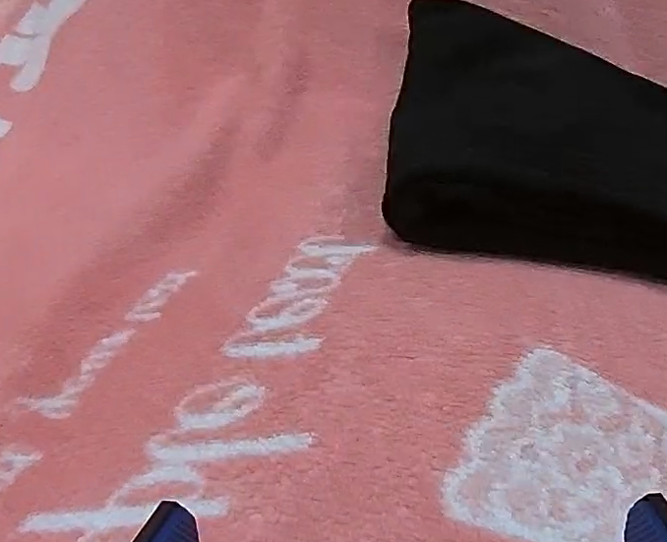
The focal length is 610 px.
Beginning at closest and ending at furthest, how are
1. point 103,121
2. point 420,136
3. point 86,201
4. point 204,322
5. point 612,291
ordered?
1. point 204,322
2. point 612,291
3. point 420,136
4. point 86,201
5. point 103,121

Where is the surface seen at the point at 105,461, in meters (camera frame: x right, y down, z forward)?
(-0.072, 0.056, 0.172)

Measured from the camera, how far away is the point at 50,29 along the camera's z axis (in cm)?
47.8

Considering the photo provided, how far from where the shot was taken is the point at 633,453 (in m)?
0.165

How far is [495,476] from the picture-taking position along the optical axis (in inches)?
6.35

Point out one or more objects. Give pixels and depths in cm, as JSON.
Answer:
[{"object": "black pants", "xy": [627, 168], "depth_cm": 27.7}, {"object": "pink blanket", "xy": [115, 296], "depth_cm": 25.0}]

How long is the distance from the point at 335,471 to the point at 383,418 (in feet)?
0.086

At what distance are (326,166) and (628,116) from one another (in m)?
0.177

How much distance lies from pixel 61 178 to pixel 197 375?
23.9 cm

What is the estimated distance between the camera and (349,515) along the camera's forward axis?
0.153 metres

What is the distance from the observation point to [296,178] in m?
0.338

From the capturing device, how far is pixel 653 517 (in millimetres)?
90

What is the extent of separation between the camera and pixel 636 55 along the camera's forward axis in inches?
15.50

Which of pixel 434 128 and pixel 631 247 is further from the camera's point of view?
pixel 434 128

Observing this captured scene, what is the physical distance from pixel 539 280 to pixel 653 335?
2.23 inches

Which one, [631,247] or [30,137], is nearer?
[631,247]

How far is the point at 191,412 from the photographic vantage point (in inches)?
7.41

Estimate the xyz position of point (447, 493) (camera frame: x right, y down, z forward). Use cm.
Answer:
(3.1, 6.1, 15.8)
